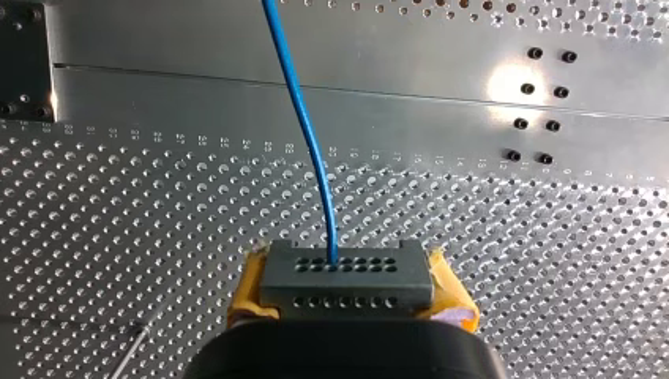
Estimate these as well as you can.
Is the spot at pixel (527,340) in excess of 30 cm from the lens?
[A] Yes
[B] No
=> A
